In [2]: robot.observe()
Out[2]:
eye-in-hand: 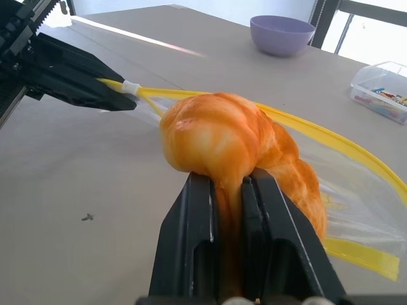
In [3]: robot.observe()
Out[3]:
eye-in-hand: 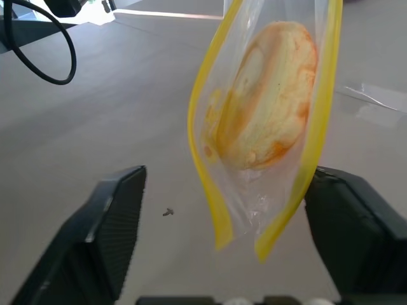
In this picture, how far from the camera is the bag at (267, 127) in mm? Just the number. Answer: 116
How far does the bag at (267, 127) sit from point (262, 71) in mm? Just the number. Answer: 32
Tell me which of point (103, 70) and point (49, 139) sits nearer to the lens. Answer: point (49, 139)
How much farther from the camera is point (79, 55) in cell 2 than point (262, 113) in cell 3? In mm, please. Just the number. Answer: 35
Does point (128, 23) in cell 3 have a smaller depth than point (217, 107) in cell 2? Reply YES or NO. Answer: NO
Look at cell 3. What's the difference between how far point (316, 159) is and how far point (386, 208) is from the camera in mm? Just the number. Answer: 26
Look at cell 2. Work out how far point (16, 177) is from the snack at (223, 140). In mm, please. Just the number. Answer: 229
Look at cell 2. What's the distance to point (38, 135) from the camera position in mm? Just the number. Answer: 269
